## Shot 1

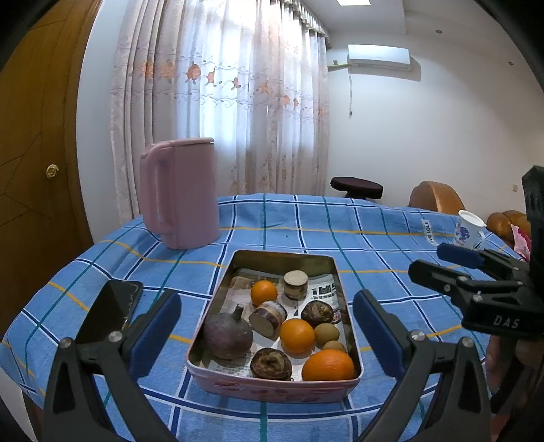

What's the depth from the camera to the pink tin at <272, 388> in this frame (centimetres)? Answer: 13
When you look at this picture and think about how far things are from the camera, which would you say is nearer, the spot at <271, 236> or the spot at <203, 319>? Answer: spot at <203, 319>
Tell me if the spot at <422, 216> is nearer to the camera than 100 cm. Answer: Yes.
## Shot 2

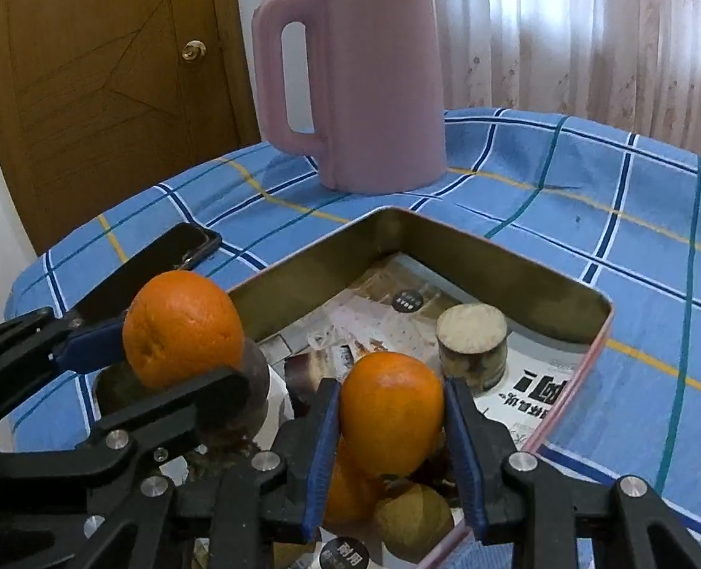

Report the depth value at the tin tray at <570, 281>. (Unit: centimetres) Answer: 15
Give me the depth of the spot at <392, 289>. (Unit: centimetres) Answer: 23
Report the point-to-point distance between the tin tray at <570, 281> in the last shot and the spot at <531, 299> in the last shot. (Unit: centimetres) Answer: 3
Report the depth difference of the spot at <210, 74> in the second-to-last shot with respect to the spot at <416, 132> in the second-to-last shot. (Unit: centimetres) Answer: -90
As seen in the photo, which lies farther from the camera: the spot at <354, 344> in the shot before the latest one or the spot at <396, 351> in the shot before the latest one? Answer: spot at <354, 344> in the shot before the latest one
